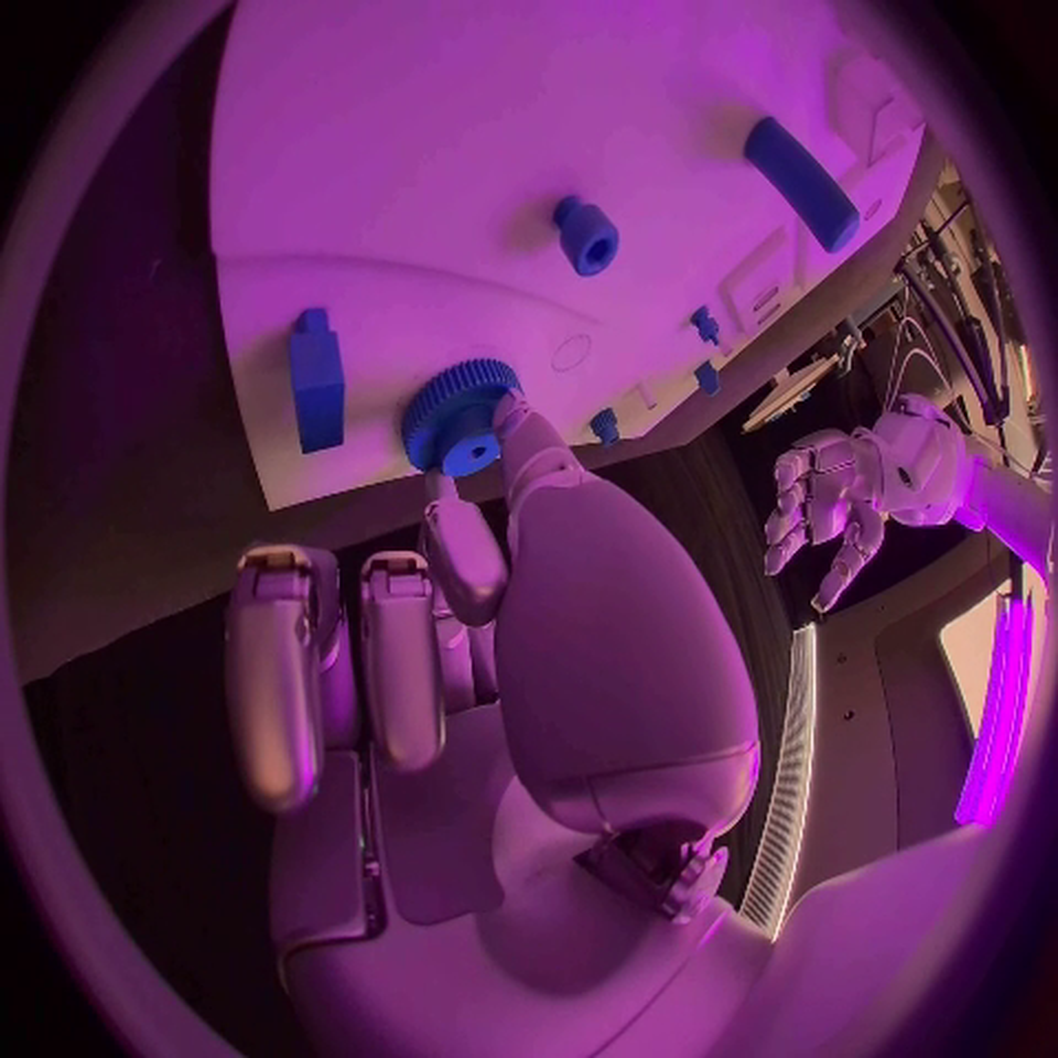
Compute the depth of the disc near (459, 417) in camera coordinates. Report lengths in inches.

The disc near (459, 417) is at a depth of 4.7 in.

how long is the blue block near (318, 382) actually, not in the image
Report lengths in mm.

The span of the blue block near (318, 382) along its longest direction is 31 mm.

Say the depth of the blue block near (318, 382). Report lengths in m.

From the lens, the blue block near (318, 382) is about 0.055 m away.

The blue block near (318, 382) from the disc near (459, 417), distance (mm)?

The blue block near (318, 382) and the disc near (459, 417) are 67 mm apart.

